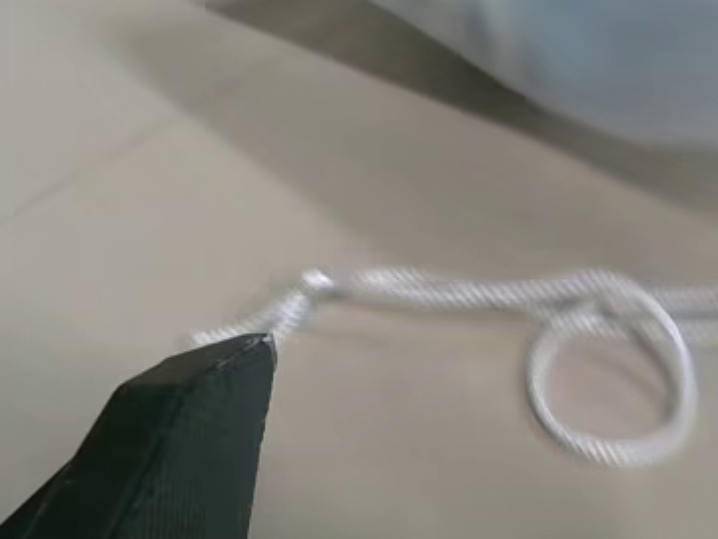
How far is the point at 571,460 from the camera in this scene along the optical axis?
154 mm

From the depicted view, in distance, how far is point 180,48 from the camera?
0.26 m

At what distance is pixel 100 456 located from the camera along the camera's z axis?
0.228ft

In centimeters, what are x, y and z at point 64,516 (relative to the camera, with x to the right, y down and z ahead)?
(-2.3, 1.9, 6.4)

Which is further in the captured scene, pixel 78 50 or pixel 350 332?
pixel 78 50

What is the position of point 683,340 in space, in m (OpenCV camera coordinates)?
(0.075, 0.016, 0.175)

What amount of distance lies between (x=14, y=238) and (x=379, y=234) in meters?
0.09

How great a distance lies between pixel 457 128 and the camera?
0.23m

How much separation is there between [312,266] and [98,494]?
0.423ft

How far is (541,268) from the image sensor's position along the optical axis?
7.53 inches

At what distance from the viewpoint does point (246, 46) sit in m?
0.26

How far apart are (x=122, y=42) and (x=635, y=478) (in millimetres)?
205

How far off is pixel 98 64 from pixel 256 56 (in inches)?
1.85

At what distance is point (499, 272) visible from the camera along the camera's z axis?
190mm

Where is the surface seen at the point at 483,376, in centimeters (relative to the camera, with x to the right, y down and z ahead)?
(2.7, 2.3, 16.9)

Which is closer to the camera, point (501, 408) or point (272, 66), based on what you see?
point (501, 408)

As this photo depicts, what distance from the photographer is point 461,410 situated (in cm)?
16.3

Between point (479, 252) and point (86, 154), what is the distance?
11.0cm

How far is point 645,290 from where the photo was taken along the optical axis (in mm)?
185

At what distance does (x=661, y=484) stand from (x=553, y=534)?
0.03 metres
